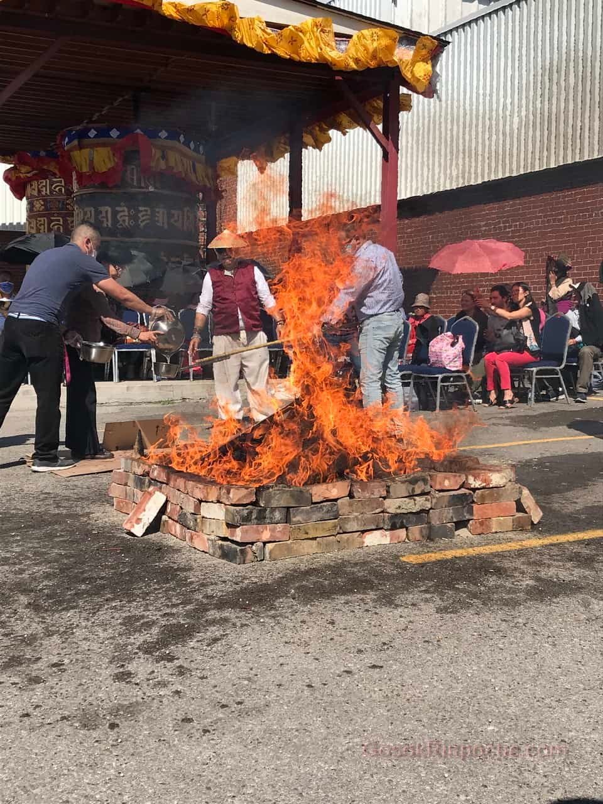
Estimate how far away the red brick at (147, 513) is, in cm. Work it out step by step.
Edge pixels: (160, 491), (129, 535)
Real size ≈ 33.4 cm
Size in pixels = √((160 - 129)² + (535 - 491)²) = 54 px
Focal length ≈ 800 px
Distance from the camera = focal length · real size / size in pixels = 800 · 33.4 / 54 = 494.8 cm
